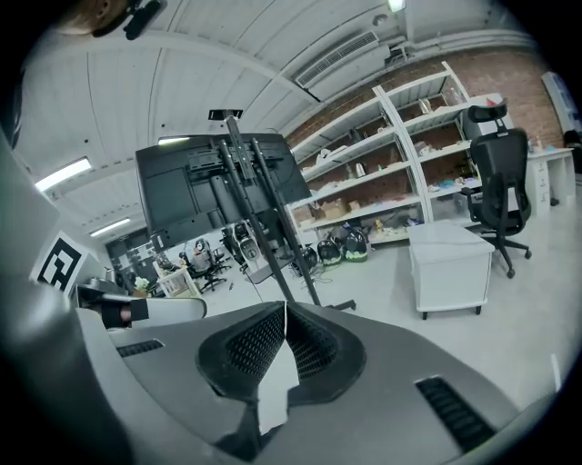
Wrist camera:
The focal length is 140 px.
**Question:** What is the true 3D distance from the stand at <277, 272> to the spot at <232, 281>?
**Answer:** ~250.3 cm

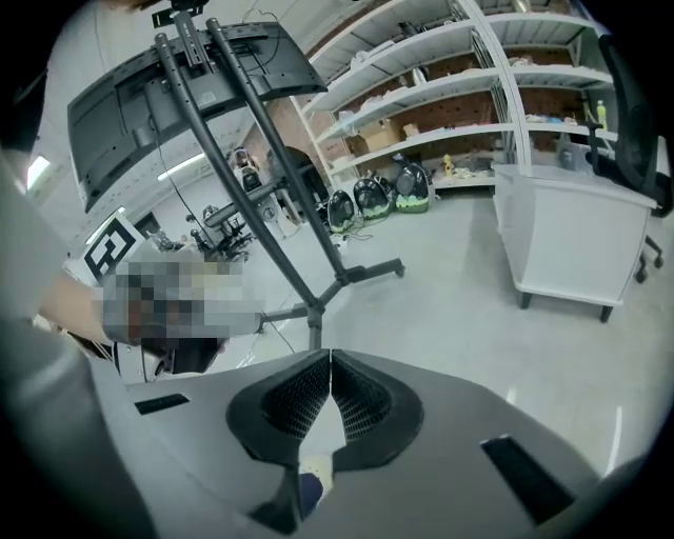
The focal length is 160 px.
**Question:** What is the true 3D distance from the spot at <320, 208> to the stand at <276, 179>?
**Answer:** ~105.9 cm

